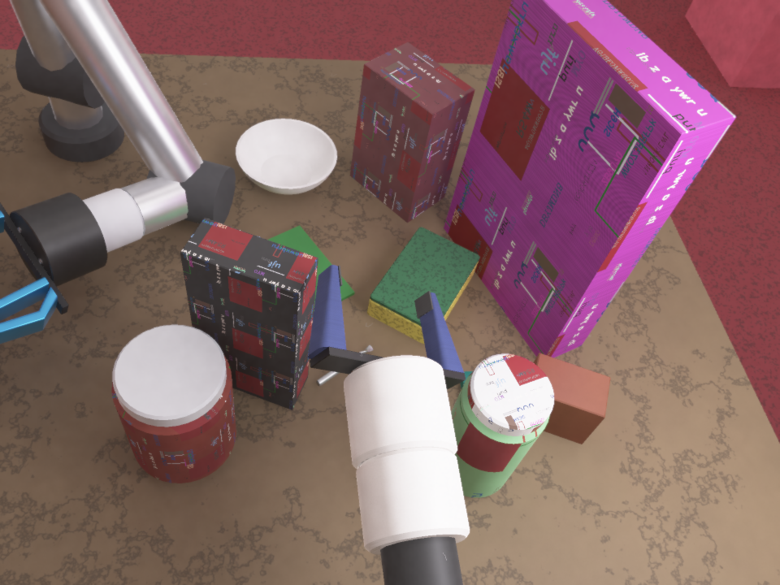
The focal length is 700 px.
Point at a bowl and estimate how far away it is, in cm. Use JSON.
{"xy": [286, 155], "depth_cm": 82.9}
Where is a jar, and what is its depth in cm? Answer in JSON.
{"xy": [175, 402], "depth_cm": 50.3}
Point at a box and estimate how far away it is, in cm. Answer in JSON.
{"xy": [408, 129], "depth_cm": 70.9}
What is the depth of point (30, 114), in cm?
81.7
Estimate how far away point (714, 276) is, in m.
2.073
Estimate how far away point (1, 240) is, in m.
0.709
